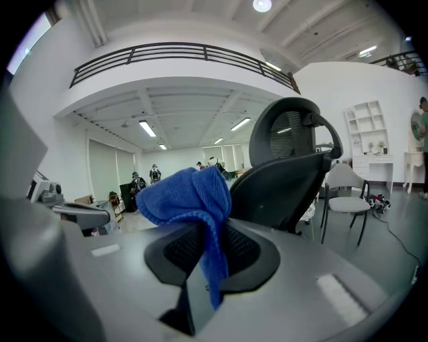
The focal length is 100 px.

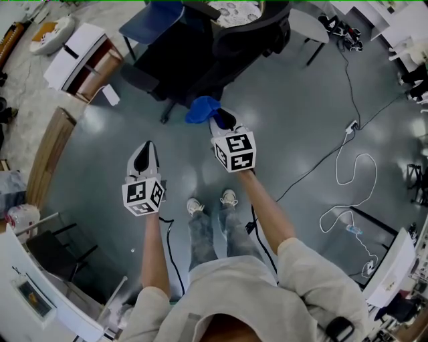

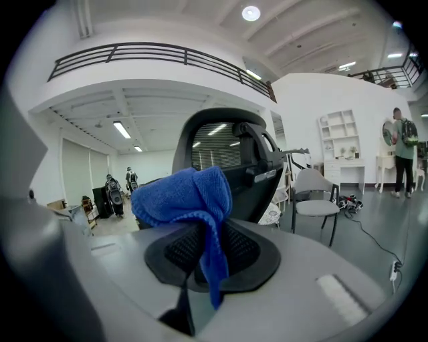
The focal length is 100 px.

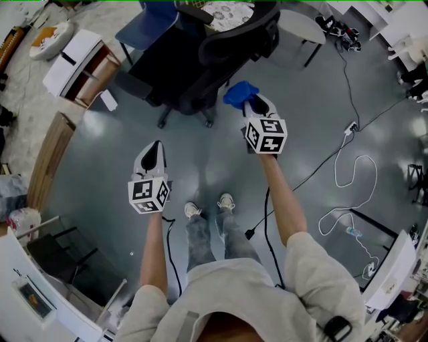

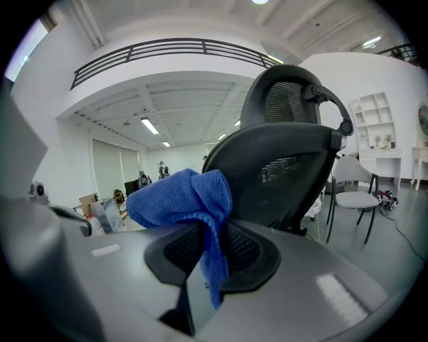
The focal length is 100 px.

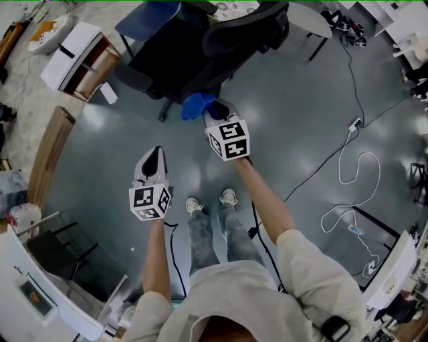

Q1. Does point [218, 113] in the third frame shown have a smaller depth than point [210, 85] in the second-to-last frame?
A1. Yes.

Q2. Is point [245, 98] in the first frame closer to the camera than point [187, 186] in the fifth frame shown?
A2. No.

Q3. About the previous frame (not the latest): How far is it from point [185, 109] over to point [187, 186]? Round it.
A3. 3.2 metres.

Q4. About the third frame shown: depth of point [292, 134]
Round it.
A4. 2.5 metres.

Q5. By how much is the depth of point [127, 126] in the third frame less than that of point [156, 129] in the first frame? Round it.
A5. 0.8 metres.

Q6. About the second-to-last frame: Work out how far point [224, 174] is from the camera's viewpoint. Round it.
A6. 0.1 metres.

